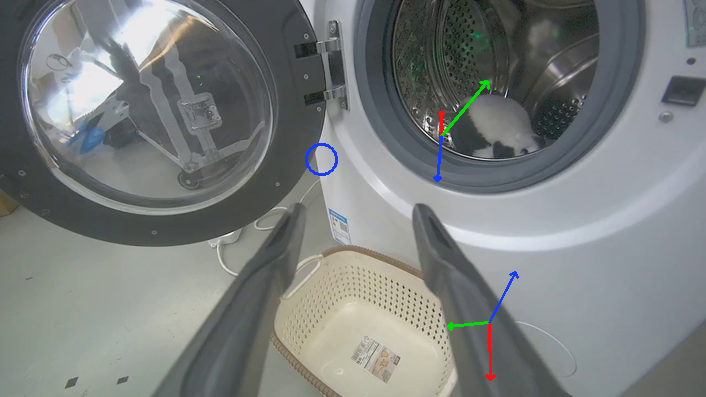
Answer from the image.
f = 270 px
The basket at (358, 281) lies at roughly 59.6 cm from the camera.
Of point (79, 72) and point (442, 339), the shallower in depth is point (79, 72).
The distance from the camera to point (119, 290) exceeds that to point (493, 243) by 36.7 cm.
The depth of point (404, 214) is 49.5 cm.
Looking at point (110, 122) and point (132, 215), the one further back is point (132, 215).
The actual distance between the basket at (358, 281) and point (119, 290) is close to 70.7 cm.
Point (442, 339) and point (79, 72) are 66.4 cm apart.
